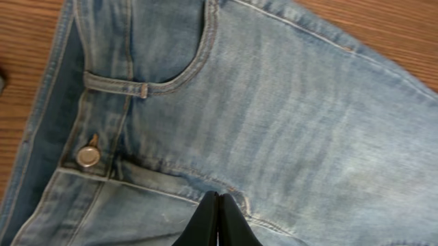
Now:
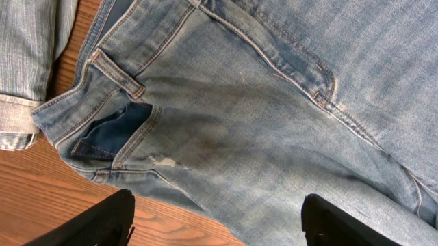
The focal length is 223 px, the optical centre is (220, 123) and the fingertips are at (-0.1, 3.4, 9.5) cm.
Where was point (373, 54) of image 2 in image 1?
[269, 166]
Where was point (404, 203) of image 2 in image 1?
out of view
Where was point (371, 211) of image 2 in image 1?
out of view
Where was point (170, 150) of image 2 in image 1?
out of view
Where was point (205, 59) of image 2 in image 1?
[127, 215]
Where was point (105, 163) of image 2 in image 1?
out of view
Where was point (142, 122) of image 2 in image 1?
out of view
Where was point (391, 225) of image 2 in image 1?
out of view
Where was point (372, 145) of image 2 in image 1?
[288, 236]
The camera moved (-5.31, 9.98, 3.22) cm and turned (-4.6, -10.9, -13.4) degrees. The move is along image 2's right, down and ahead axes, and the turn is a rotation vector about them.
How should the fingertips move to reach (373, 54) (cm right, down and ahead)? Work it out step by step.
Match in image 1: (269, 166)
Lens distortion: small
Corrected for the turn = (269, 166) rotated by (4.6, 10.9, 13.4) degrees = (304, 165)
Shift in y = 165 - 54 = 111 px
Pixels from centre = 165 - 123 = 42 px
Depth = (focal length * move down - pixels from centre * move ahead) / shift = (223 * 9.98 - 42 * 3.22) / 111 = (2225.54 - 135.24) / 111 = 2090.3 / 111 = 18.8 cm
Right of the camera: about 13.1 cm
Down from the camera: about -6.0 cm
From the fingertips = (right, down, depth) - fingertips = (13.1, -6.0, 18.8) - (-0.1, 3.4, 9.5) = (13.2, -9.4, 9.3) cm
Between the fingers? no
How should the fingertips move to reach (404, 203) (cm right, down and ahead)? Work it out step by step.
Match in image 1: out of view, so can't triangulate
Depth by eye: about 23.1 cm
Right of the camera: about 19.4 cm
Down from the camera: about 8.4 cm
From the fingertips = (right, down, depth) - fingertips = (19.4, 8.4, 23.1) - (-0.1, 3.4, 9.5) = (19.5, 5.0, 13.6) cm
Between the fingers? no
